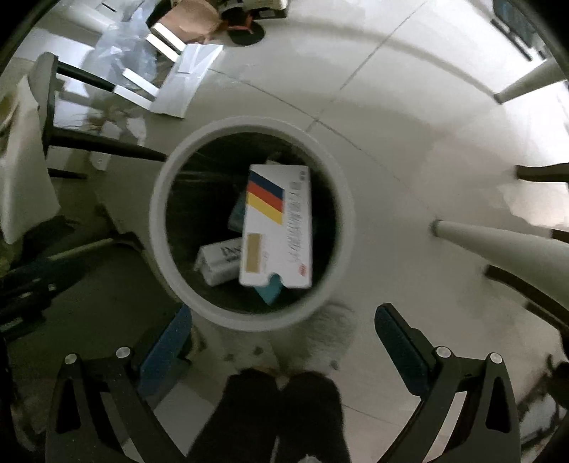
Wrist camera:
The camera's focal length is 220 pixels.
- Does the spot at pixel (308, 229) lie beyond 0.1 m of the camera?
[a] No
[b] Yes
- b
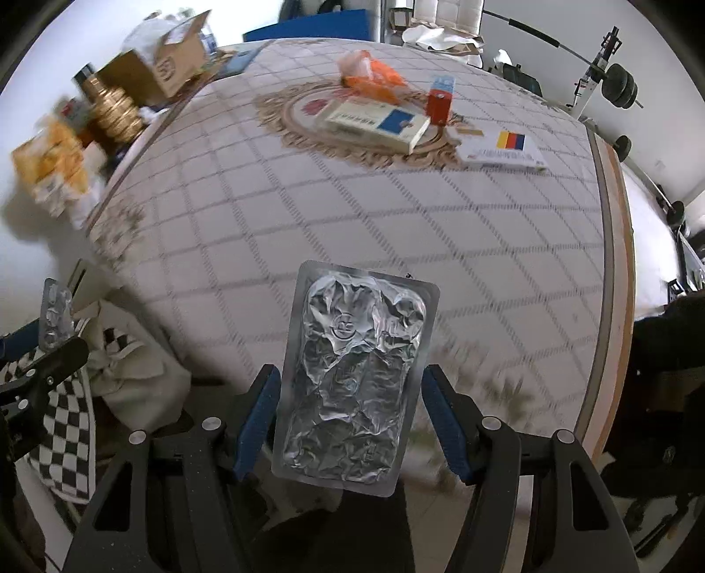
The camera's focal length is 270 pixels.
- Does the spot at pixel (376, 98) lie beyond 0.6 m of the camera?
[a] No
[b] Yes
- a
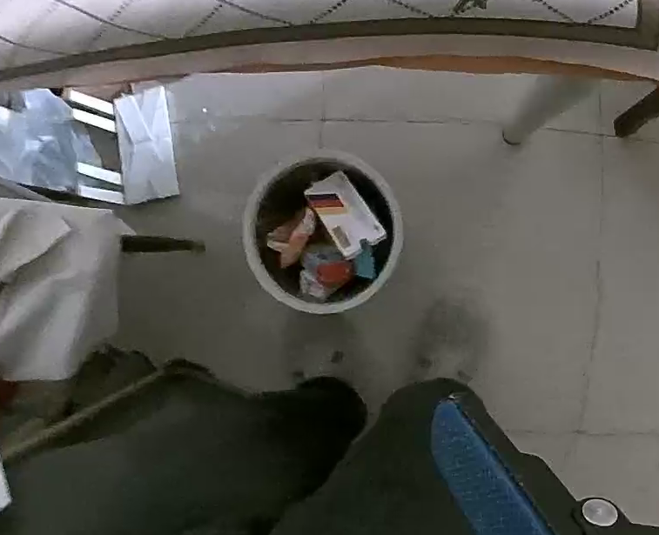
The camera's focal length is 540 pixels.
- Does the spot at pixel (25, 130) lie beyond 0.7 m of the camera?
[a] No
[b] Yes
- b
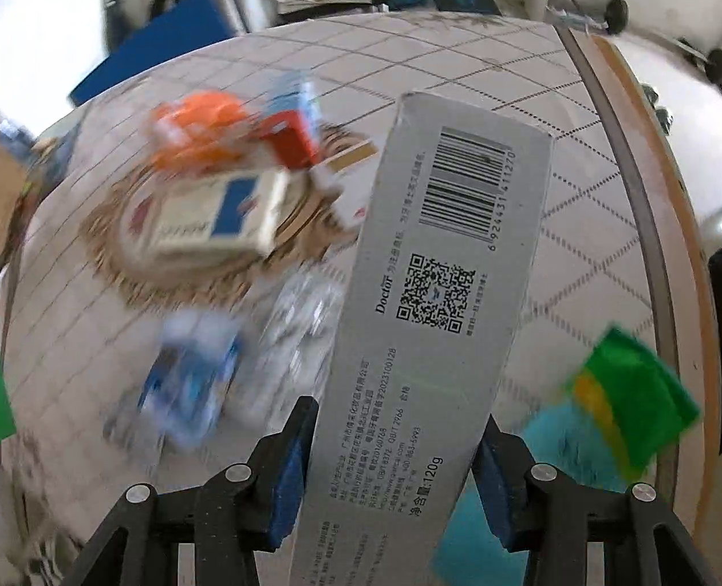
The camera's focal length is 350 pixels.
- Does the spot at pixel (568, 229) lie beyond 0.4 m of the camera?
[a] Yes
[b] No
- b
